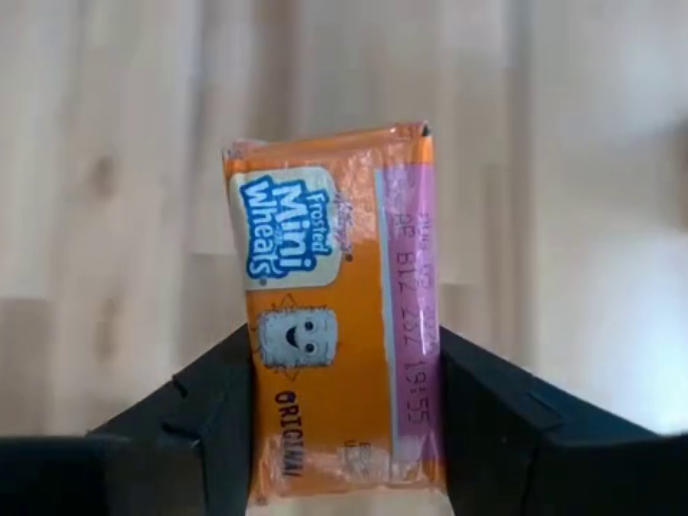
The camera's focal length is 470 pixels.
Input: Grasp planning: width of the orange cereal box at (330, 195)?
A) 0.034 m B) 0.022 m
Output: A
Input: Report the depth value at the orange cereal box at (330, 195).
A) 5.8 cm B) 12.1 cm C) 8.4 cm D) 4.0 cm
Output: C
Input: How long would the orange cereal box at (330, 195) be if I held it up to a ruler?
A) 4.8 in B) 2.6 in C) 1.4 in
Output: B
